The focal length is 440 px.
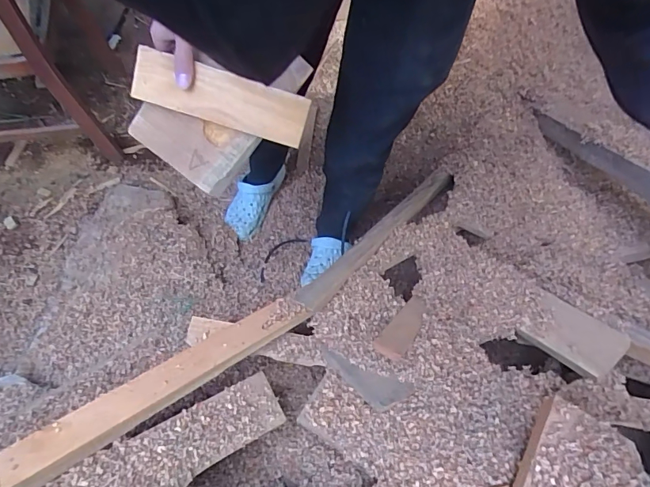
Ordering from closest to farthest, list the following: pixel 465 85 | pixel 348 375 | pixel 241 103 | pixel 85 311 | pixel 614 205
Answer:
pixel 241 103 < pixel 348 375 < pixel 85 311 < pixel 614 205 < pixel 465 85

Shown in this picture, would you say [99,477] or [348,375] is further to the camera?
[348,375]

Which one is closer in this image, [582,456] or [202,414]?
[582,456]

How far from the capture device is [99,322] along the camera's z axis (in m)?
1.04

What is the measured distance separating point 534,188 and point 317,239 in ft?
2.24

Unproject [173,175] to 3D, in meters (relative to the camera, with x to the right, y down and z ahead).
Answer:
(-0.475, -0.213, 1.395)

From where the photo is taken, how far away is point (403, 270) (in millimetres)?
1216

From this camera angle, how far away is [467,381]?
0.78m

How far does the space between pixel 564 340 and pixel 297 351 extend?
50.6 cm

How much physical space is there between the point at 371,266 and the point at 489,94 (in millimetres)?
952

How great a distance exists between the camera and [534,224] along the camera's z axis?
1.22 m

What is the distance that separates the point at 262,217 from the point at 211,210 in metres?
0.16

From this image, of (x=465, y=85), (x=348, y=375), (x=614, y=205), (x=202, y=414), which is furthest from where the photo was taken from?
(x=465, y=85)

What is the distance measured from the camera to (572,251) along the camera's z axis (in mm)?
1154

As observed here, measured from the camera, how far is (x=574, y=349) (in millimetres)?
818

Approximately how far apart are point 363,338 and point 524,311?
345 millimetres

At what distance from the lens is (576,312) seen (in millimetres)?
864

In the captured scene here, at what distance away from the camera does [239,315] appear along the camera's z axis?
1.04 meters

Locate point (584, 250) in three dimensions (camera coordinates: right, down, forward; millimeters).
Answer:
(683, 18, 1166)

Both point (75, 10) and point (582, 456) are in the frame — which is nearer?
point (582, 456)

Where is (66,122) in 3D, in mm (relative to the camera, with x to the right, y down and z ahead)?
(-861, -406, 1481)

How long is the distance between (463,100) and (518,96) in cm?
18.4

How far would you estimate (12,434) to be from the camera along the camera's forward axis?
0.76 metres
